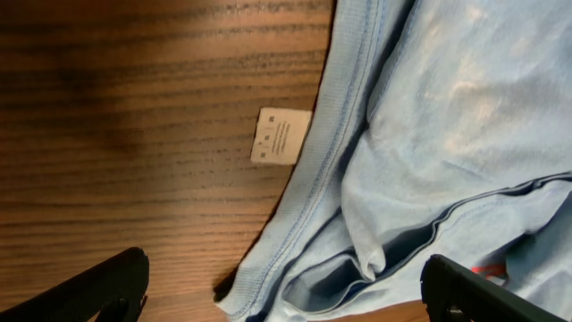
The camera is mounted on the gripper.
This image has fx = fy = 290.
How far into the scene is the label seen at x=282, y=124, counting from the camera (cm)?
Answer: 13
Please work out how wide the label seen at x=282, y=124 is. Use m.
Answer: 0.02
